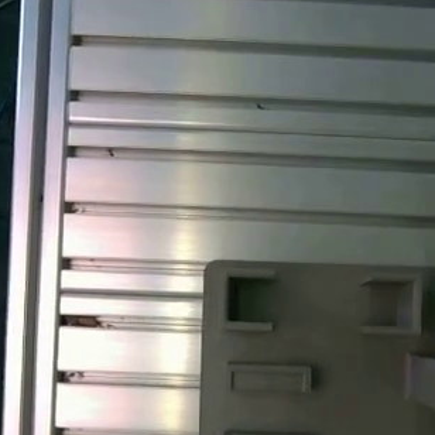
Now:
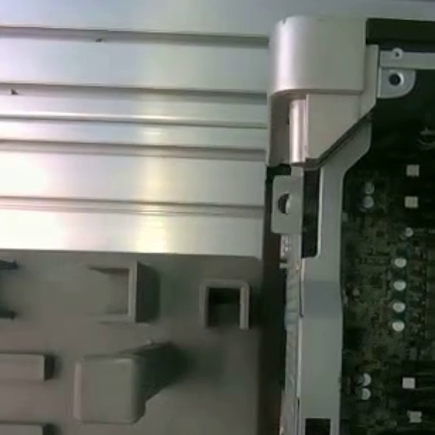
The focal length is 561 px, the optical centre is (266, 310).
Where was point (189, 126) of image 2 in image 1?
out of view
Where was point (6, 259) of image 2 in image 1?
[270, 271]
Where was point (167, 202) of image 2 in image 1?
[416, 215]
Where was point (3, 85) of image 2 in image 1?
[252, 97]
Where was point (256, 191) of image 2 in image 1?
out of view
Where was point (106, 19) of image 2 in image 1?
[354, 32]
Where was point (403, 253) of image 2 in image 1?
out of view
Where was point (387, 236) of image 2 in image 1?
out of view
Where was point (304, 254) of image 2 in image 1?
out of view
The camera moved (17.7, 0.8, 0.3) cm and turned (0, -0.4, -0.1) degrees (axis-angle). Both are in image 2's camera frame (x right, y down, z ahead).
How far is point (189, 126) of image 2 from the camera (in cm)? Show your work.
Same point in image 1: out of view, so can't triangulate
Depth ≈ 38.7 cm
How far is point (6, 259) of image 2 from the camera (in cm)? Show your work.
Same point in image 1: (270, 271)
Lens distortion: small
With the camera's turn undone = (270, 271) rotated by (0, 0.4, 0.1) degrees = (274, 271)
Parallax in x = 274 - 6 = 268 px
Pixels from centre = 274 - 266 = 8 px
Depth = (focal length · move right - pixels from centre · move ahead) / parallax = (561 · 17.7 - 8 · 0.3) / 268 = (9929.7 - 2.4) / 268 = 9927.3 / 268 = 37.0 cm
